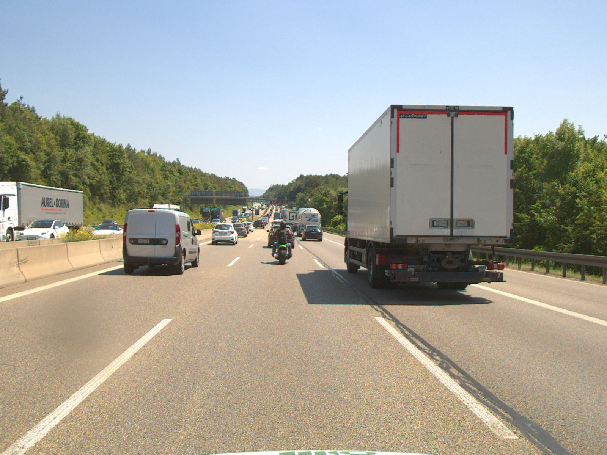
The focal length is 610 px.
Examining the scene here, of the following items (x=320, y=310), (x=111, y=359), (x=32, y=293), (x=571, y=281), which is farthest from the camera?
(x=571, y=281)

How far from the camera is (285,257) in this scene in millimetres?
23337

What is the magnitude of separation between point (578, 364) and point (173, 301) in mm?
7587

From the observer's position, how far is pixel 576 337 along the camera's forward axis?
28.7ft

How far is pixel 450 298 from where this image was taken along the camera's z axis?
1328 cm

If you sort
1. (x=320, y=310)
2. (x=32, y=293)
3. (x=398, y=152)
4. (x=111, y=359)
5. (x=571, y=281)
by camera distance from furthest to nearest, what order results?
(x=571, y=281) > (x=32, y=293) > (x=398, y=152) > (x=320, y=310) > (x=111, y=359)

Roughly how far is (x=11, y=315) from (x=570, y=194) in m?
30.8

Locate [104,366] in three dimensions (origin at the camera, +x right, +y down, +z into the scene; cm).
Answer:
(-212, 141, 649)

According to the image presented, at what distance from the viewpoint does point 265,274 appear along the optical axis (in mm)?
18759

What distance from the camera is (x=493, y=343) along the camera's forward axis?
26.7 feet

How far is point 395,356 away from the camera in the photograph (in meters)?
7.28

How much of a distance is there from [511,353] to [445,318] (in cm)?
282

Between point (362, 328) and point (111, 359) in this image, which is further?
point (362, 328)

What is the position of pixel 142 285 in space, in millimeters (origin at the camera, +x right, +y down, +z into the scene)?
(-3938, 1353, 14957)

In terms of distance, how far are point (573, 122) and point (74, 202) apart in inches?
1536

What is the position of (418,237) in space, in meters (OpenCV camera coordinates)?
(2.30, 0.19, 12.28)

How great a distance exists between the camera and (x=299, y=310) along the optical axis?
10981 millimetres

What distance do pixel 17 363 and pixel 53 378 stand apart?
3.01 ft

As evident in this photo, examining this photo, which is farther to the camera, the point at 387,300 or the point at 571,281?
the point at 571,281

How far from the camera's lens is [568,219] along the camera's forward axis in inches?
1479

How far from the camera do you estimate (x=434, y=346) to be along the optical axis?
7906 mm

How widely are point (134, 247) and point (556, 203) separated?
1031 inches

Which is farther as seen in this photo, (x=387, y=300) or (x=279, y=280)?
(x=279, y=280)
